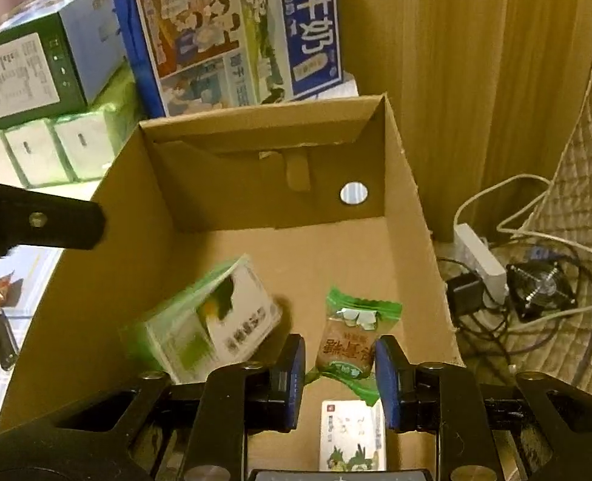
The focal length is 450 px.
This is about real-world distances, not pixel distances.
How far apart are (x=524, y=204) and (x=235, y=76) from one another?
2.120ft

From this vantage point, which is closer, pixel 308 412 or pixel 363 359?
pixel 363 359

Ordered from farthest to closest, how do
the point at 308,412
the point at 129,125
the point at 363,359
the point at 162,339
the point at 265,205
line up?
1. the point at 129,125
2. the point at 265,205
3. the point at 308,412
4. the point at 162,339
5. the point at 363,359

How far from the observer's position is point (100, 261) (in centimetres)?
29.4

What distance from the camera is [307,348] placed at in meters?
0.338

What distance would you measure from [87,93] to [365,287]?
0.387 m

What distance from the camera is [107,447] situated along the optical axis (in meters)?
0.062

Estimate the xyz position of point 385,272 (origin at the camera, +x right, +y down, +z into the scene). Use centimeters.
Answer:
(7.5, 2.7, 37.9)

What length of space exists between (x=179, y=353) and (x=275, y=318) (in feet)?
0.310

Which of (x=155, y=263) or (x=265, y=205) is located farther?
(x=265, y=205)

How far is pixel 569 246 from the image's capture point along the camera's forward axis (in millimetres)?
684

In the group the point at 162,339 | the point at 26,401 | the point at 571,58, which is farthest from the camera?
the point at 571,58

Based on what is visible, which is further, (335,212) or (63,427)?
(335,212)

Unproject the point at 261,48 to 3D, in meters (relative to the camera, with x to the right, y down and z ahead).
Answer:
(-0.047, -0.242, 0.540)

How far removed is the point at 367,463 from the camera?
239 mm

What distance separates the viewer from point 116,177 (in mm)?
325

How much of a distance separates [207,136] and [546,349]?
614mm

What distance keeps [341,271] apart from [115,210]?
193 millimetres

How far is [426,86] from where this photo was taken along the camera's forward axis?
2.310 ft

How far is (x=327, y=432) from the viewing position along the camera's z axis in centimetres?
25.9

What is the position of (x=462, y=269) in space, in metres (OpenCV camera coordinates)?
(0.279, 0.048, 0.727)

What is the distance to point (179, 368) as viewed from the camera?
0.903 feet

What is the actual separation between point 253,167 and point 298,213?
65mm
